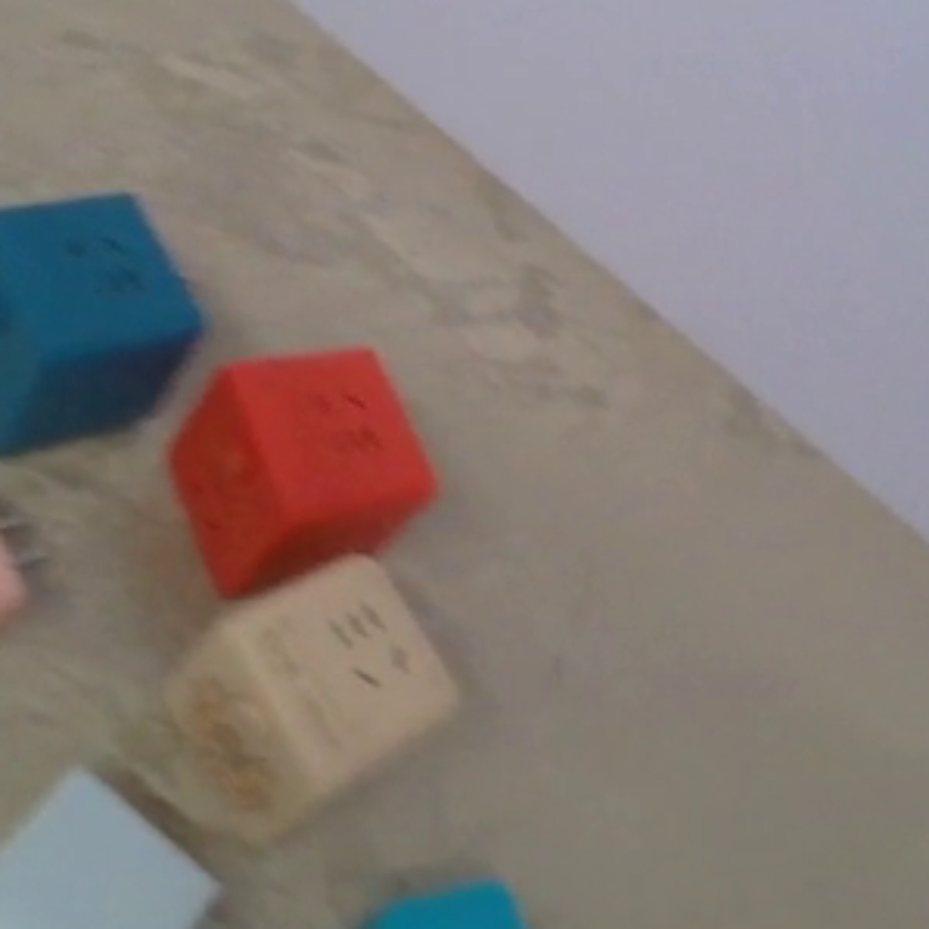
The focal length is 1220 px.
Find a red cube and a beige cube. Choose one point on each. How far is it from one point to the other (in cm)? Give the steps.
Red cube: pixel (299, 467), depth ≈ 37.5 cm
Beige cube: pixel (306, 694), depth ≈ 33.1 cm
Offset in the image plane ≈ 5.7 cm
Depth offset = 37.5 - 33.1 = 4.4 cm
Distance = sqrt(offset in the image plane^2 + depth offset^2) = sqrt(5.7^2 + 4.4^2) = 7.2 cm
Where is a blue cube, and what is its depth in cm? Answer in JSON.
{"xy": [60, 318], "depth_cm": 36.2}
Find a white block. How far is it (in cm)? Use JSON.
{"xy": [76, 908], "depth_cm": 29.7}
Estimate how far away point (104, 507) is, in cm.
40.0
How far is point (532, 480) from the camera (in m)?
0.509
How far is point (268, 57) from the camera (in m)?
0.586
